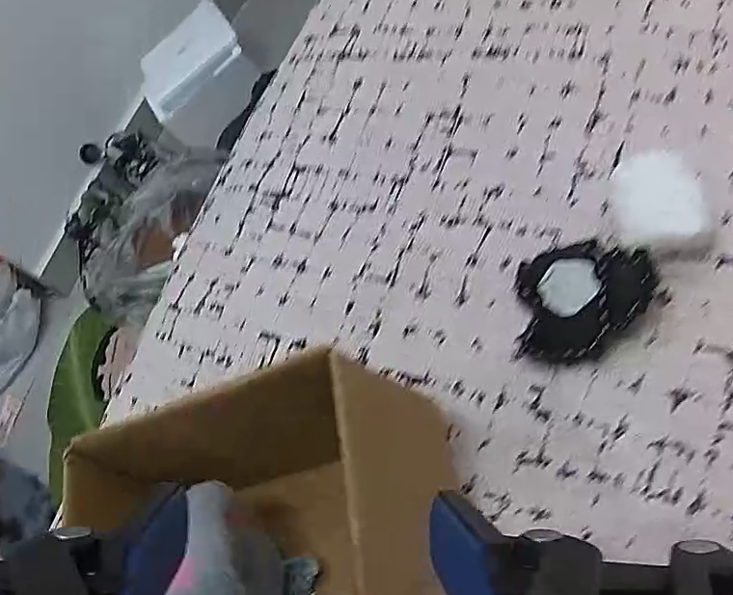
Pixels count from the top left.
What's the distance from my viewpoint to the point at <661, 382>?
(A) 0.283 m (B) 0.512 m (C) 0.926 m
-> A
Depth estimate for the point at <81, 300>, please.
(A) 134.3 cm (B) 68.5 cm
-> A
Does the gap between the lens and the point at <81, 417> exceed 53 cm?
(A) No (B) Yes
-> B
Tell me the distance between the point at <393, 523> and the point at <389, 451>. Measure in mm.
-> 28 mm
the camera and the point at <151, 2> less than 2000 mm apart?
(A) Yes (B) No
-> A
